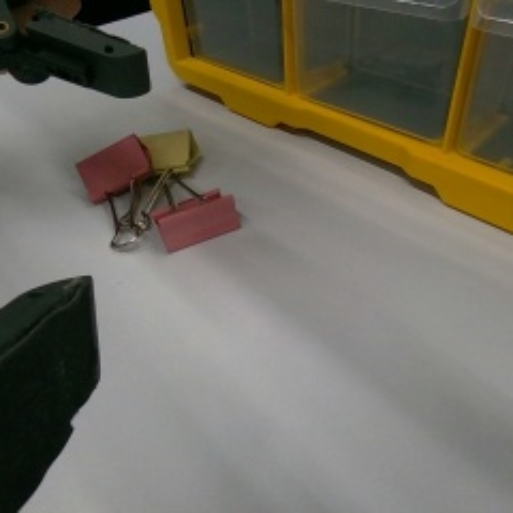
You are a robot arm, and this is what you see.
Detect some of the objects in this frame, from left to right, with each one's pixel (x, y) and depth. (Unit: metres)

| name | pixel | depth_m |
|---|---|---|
| pink binder clip | [118, 167] | 0.276 |
| pink binder clip | [197, 219] | 0.245 |

